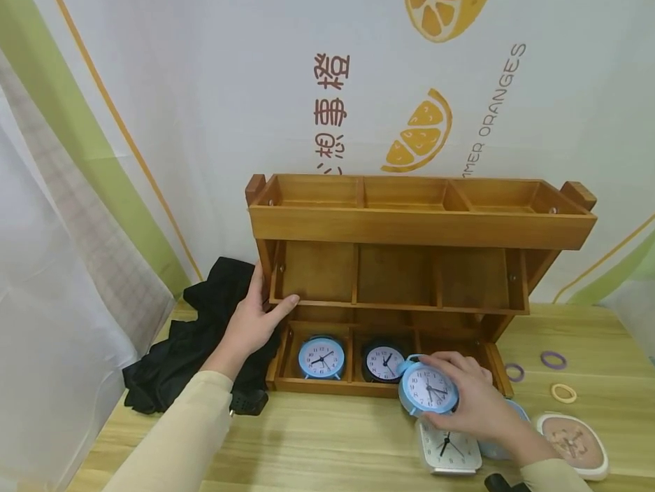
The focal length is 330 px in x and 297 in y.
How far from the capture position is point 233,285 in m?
0.645

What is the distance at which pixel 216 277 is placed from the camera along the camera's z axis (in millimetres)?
665

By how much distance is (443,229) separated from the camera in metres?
0.383

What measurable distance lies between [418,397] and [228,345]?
0.990ft

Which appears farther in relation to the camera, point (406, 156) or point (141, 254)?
point (141, 254)

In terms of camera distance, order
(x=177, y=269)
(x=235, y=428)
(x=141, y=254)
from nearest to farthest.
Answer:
(x=235, y=428)
(x=141, y=254)
(x=177, y=269)

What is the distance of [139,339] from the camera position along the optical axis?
64.1cm

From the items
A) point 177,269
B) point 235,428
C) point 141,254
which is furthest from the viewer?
point 177,269

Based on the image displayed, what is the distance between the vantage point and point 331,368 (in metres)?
0.600

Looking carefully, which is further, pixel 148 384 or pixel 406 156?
pixel 148 384

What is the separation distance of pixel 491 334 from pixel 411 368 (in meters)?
0.193

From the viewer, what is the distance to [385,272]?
555 millimetres

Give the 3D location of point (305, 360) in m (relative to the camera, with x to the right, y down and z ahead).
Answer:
(-0.041, 0.239, 0.614)

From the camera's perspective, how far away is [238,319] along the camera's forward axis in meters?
0.487

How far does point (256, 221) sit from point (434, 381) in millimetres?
395

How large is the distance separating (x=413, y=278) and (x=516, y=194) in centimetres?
21.0

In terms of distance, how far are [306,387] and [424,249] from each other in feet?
1.118

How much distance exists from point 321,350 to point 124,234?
424 mm

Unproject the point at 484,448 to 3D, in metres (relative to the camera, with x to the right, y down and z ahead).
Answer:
(0.232, 0.334, 0.480)

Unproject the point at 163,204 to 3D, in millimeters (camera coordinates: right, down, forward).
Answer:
(-273, -76, 546)

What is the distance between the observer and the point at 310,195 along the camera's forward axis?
49.7 cm

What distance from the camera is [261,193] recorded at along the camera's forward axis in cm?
42.1

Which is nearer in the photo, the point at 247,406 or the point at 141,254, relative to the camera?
the point at 247,406
